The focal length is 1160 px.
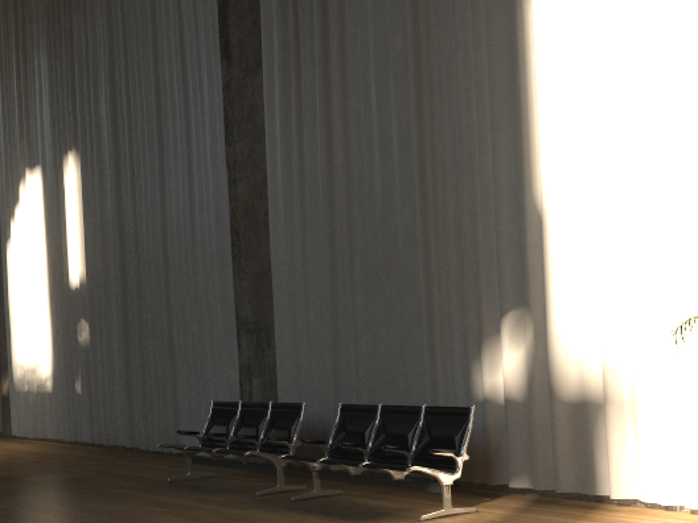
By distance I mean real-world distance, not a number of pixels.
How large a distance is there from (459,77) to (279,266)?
133 inches

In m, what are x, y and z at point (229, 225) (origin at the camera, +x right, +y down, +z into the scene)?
(-1.40, -0.42, 13.63)

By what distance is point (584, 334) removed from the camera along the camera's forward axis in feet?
29.8

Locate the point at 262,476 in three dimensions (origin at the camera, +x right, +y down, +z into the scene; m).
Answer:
(-0.93, 2.29, 12.24)

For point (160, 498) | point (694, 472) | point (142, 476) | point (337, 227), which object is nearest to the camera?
point (694, 472)

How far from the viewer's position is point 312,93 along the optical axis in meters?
12.2

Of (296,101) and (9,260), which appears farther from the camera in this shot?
(9,260)

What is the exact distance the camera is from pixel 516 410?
9.70 metres

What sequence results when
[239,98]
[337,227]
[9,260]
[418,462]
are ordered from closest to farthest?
1. [418,462]
2. [337,227]
3. [239,98]
4. [9,260]

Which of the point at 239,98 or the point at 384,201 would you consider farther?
the point at 239,98

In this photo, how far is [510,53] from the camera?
32.2 ft

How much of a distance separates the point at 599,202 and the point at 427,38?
262 centimetres

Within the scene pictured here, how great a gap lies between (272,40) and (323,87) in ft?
3.97

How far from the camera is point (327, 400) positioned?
12004mm

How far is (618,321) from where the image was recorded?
886cm

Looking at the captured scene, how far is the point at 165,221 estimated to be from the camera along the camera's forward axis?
48.8 feet

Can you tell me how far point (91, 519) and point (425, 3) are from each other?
213 inches

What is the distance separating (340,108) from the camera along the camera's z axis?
460 inches

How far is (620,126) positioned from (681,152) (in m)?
0.62

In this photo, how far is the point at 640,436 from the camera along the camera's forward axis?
8.65 metres

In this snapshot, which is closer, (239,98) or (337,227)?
(337,227)

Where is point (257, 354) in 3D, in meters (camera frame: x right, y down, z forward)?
(-1.07, 1.08, 13.41)

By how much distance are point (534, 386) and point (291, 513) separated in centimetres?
225
